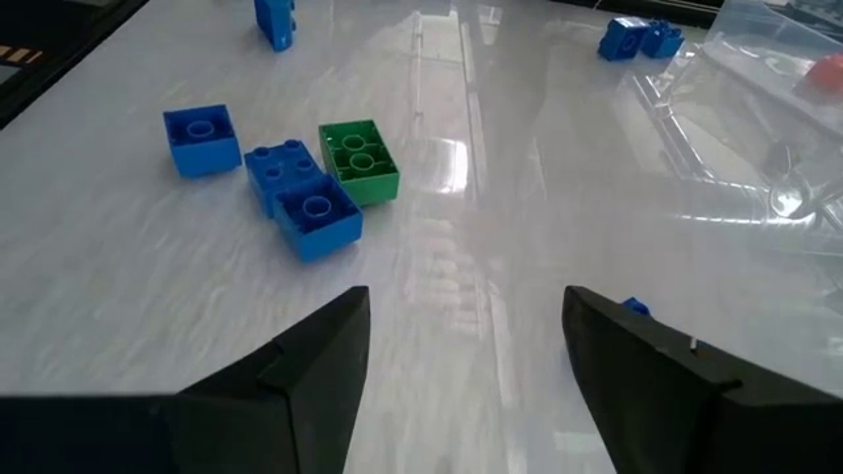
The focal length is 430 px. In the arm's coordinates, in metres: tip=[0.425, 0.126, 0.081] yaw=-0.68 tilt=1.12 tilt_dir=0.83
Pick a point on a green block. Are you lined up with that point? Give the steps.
Green block: pixel (358, 162)
Where the gripper would land if lowered straight down: (421, 420)
Offset right in the image ~ -0.038 m
Offset up in the image ~ 0.123 m
Image right, in the arm's axes = (cos(yaw), sin(yaw)) = (cos(-0.68), sin(-0.68)) = (0.778, -0.629)
Image up, in the arm's axes = (-sin(yaw), cos(yaw)) = (0.629, 0.778)
Move = offset right * image right + offset up * image up = -0.038 * (0.778, -0.629) + 0.123 * (0.629, 0.778) = (0.048, 0.120) m
New position = tip + move = (0.425, 0.126) + (0.048, 0.120) = (0.473, 0.246) m
Length of the move = sqrt(0.048**2 + 0.120**2) = 0.129 m
Lined up (within 0.02 m)? 0.129 >= 0.02, so no
